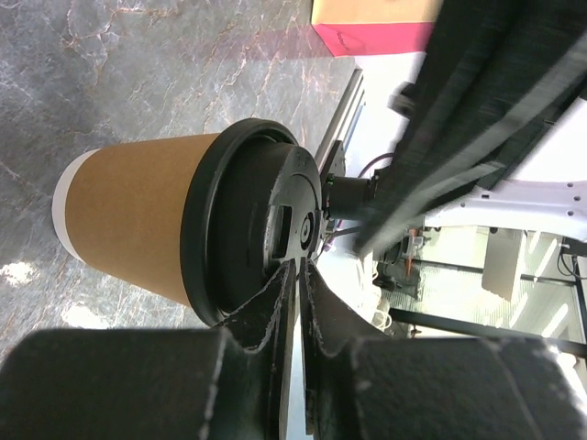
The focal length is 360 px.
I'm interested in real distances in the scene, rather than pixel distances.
### Distance between pixel (425, 76) and pixel (471, 309) please
Answer in a sentence.
The distance separating pixel (425, 76) and pixel (471, 309) is roughly 466 centimetres.

### Distance between pixel (411, 35) and pixel (328, 221) please
Answer in a sentence.
The distance separating pixel (411, 35) and pixel (328, 221) is roughly 27 centimetres.

### Distance between pixel (282, 185) and pixel (485, 72) please
Answer in a sentence.
The distance separating pixel (282, 185) and pixel (485, 72) is roughly 9 centimetres.

### What's the distance to pixel (411, 35) from the camera position? Answer in a sentence.
Seen from the camera, pixel (411, 35) lies at a depth of 41 centimetres.

### which one closer to camera, pixel (471, 309) or pixel (328, 221)? Answer in a sentence.
Of pixel (471, 309) and pixel (328, 221), the lower depth value goes to pixel (328, 221).

### what depth is pixel (485, 72) at
Answer in a sentence.
Looking through the camera, pixel (485, 72) is about 13 centimetres away.

### Pixel (425, 76) is how far from the camera? Answer in a sentence.
In camera coordinates, pixel (425, 76) has a depth of 14 centimetres.

### Is pixel (282, 185) farther from the camera than pixel (488, 316)? Return a boolean.
False

